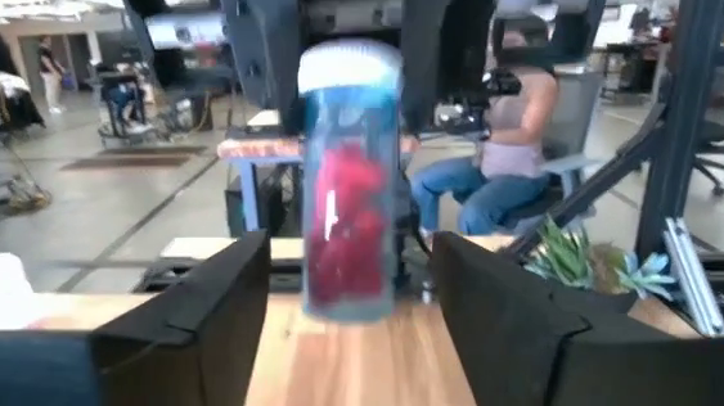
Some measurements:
sideways move needed to align with the pink bottle?
Answer:
Left: 0.3 cm.
